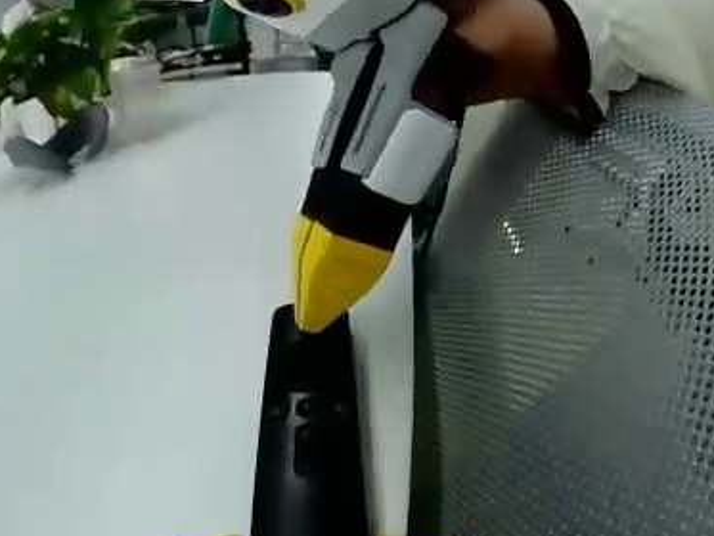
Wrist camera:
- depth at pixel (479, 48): 13.1 cm
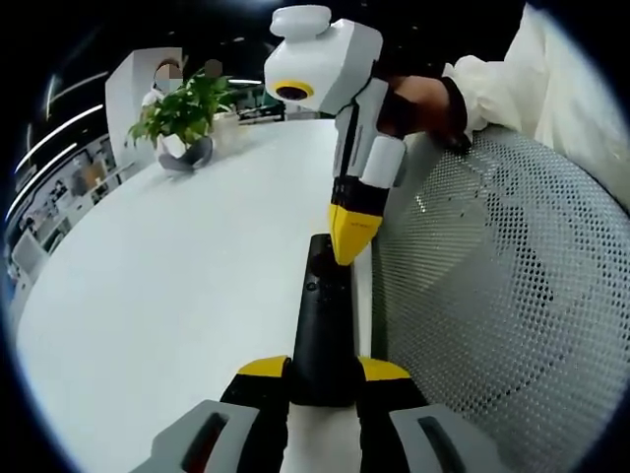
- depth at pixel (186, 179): 41.1 cm
